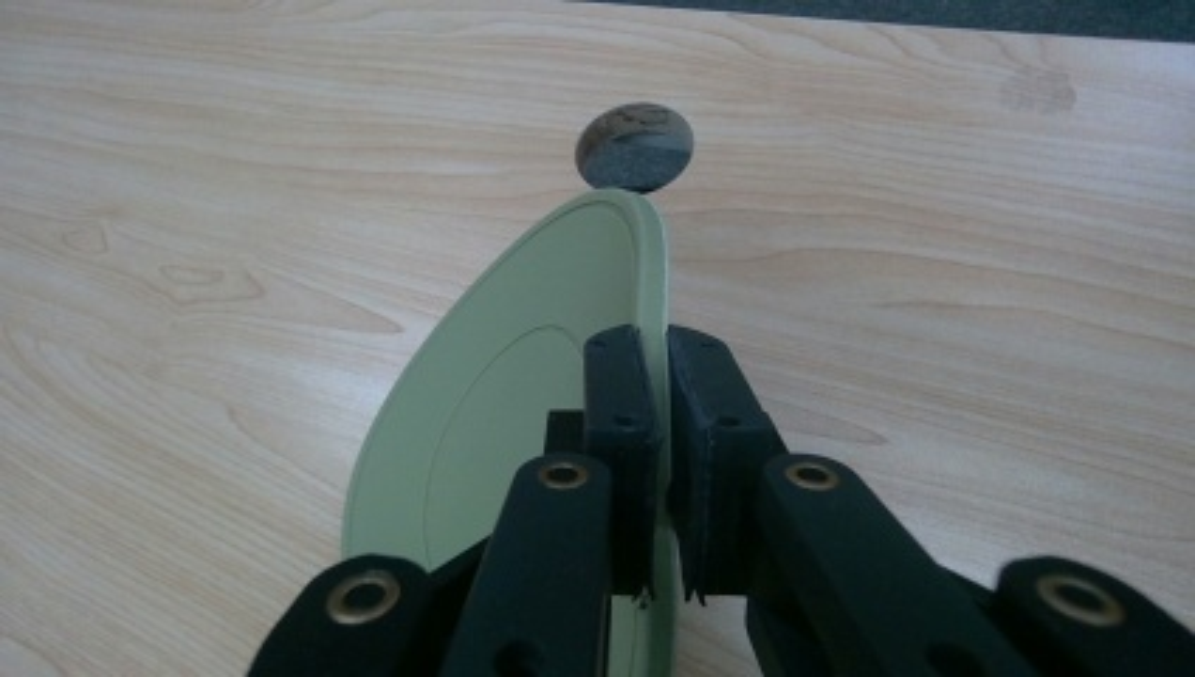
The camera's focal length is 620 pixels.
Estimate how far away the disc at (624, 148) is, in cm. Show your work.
Real size ~ 5.0 cm
Edges: (576, 148), (691, 148)
Size in pixels = 691 - 576 = 115 px
Depth = focal length * real size / size in pixels = 620 * 5.0 / 115 = 27.0 cm
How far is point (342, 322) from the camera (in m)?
0.246
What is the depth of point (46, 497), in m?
0.237
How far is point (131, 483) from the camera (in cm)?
23.3
